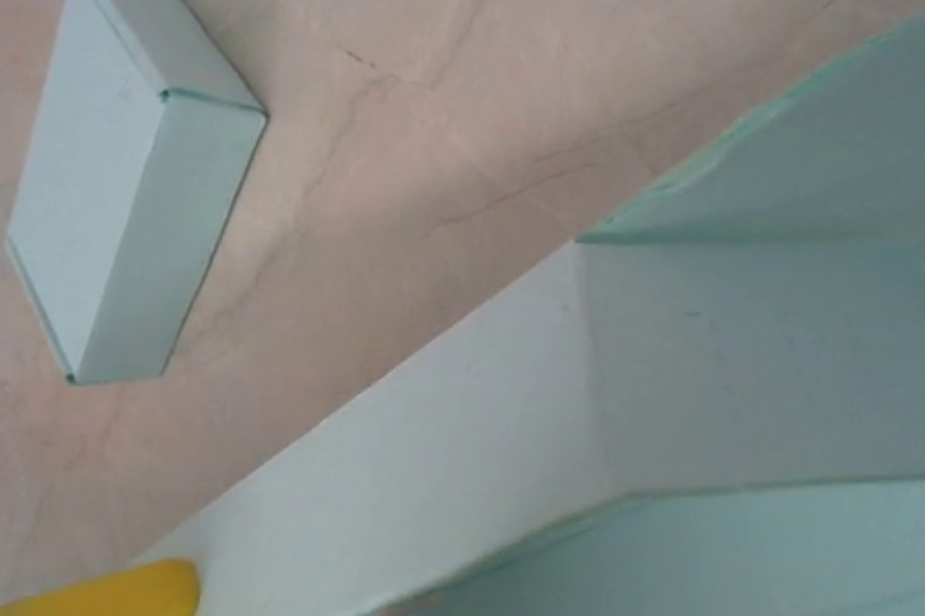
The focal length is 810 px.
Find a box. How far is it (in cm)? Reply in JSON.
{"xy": [145, 126], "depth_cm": 30.1}
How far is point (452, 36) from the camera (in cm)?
25.2
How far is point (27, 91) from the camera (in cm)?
48.2
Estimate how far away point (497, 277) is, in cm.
24.6
